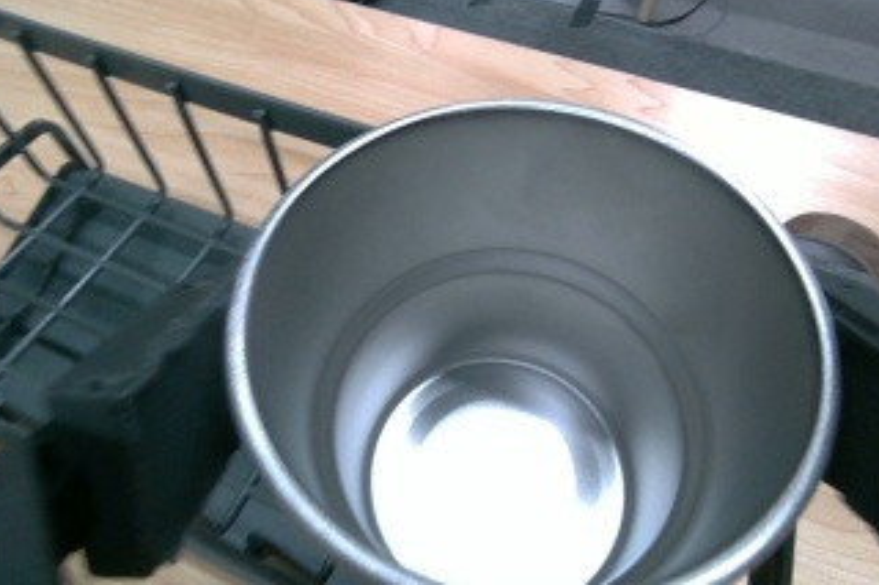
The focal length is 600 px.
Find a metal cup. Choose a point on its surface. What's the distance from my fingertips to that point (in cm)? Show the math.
Where the fingertips would meet: at (504, 289), depth ≈ 11.2 cm
Metal cup: at (534, 339), depth ≈ 12.5 cm
Ahead = object depth - fingertip depth = 12.5 - 11.2 = 1.3 cm
Right of the fingertips ≈ 0.7 cm
Down from the fingertips ≈ 1.1 cm
Distance = √(ahead² + right² + down²) = √(1.3² + 0.7² + 1.1²) = 1.8 cm
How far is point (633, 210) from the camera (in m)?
0.093
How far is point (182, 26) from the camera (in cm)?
34.0
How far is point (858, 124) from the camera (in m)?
1.256
